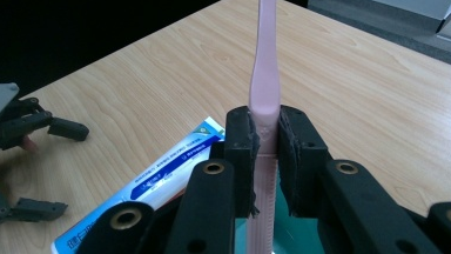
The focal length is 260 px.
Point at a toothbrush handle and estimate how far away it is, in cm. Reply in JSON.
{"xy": [266, 60], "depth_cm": 9.6}
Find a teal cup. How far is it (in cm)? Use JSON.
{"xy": [298, 233], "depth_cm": 19.4}
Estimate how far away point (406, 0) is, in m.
1.380
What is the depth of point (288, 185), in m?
0.083
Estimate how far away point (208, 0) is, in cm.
81.2
